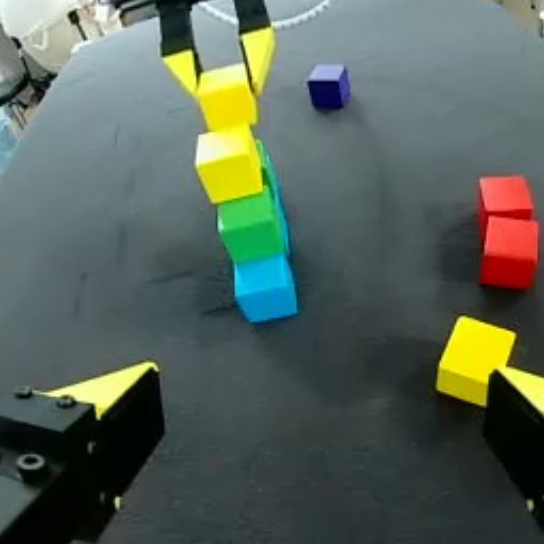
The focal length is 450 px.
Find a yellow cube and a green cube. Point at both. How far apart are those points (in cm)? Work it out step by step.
Yellow cube: at (227, 154), depth ≈ 23.5 cm
Green cube: at (246, 220), depth ≈ 24.1 cm
Offset across the image ≈ 3.7 cm
Depth offset = 24.1 − 23.5 = 0.6 cm
Distance = √(offset across the image² + depth offset²) = √(3.7² + 0.6²) = 3.7 cm
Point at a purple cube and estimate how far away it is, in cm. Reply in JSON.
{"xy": [331, 90], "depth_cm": 40.2}
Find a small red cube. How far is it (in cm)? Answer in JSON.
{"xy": [510, 240], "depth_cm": 23.9}
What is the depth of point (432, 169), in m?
0.334
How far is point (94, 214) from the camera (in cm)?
36.6
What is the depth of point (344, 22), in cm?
56.3
